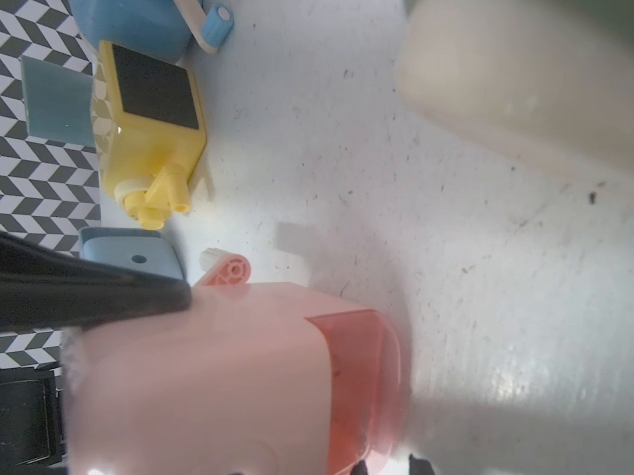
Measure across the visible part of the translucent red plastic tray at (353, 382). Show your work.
Actual span ≈ 4.6 cm
Opposite edges: (351, 310), (369, 453)
Span in the image = √((369 - 351)² + (453 - 310)²) = 144 px
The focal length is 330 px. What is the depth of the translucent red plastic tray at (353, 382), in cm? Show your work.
Distance from the camera = focal length · actual span / span in the image = 330 · 4.6 / 144 = 10.5 cm
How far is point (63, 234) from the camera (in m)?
0.545
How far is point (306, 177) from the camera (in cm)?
13.2
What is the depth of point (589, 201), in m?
0.066
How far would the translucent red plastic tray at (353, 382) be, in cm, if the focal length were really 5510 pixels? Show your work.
Distance from the camera = focal length · actual span / span in the image = 5510 · 4.6 / 144 = 176.0 cm
